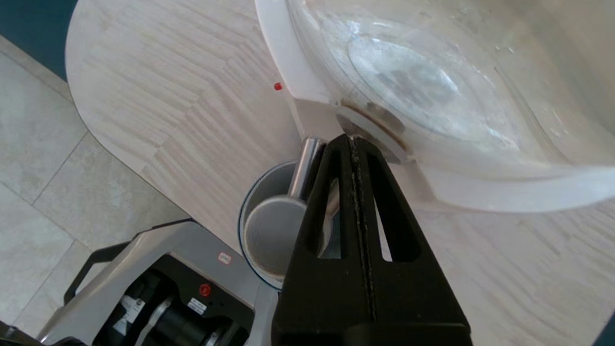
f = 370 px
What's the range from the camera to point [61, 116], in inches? 47.0
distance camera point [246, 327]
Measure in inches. 34.3
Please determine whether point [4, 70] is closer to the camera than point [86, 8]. no
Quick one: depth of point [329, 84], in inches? 5.3
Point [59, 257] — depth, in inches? 45.5
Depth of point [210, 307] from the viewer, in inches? 34.7
